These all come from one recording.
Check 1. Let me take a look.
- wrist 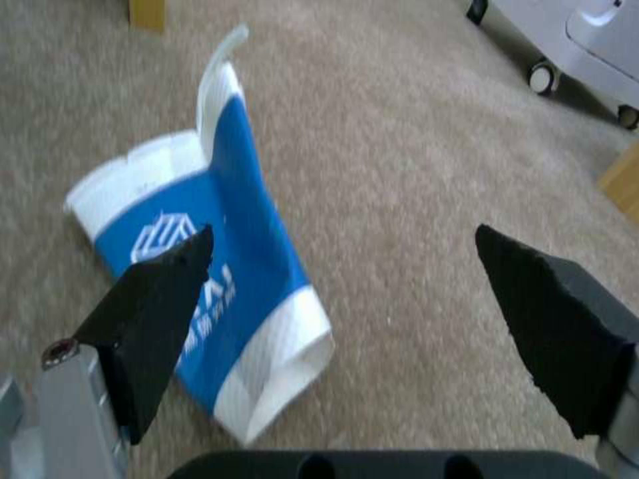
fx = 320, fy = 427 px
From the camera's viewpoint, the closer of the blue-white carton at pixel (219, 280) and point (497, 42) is the blue-white carton at pixel (219, 280).
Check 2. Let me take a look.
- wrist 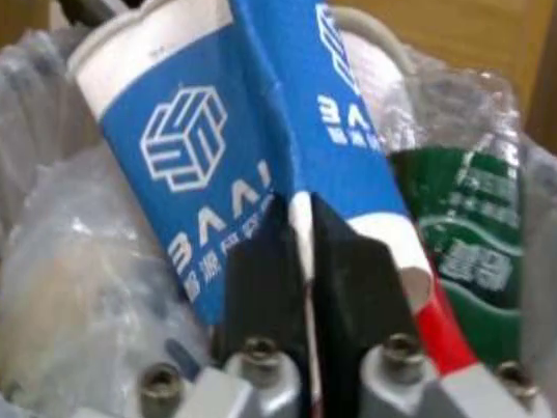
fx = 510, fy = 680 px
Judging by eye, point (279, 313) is 10 cm from the camera.
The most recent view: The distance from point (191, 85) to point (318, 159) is 4 cm.
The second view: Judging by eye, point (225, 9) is 16 cm from the camera.
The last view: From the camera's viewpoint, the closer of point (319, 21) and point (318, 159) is point (318, 159).
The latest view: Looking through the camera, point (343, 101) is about 15 cm away.
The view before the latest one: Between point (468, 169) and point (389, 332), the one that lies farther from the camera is point (468, 169).
